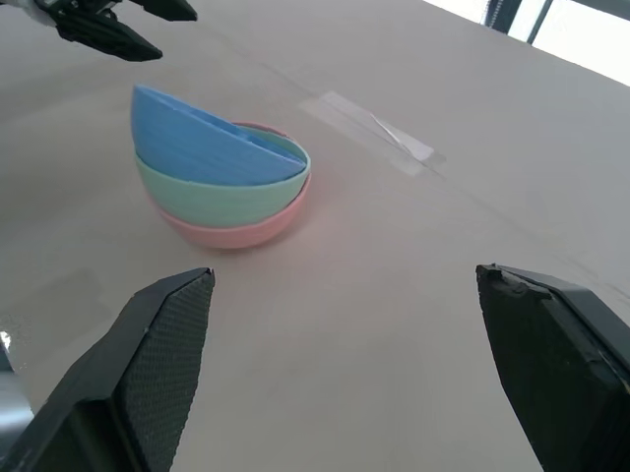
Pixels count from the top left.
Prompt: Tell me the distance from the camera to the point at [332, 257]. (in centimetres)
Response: 33.3 cm

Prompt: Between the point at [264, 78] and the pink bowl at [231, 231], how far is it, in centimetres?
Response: 29.6 cm

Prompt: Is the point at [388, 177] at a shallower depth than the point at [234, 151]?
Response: no

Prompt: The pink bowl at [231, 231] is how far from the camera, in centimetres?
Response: 28.7 cm

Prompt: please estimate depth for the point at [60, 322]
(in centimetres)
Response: 28.6 cm

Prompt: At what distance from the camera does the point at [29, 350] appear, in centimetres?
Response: 27.1 cm

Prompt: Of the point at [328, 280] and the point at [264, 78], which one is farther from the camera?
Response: the point at [264, 78]

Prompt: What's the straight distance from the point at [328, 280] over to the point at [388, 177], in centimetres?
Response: 14.4 cm

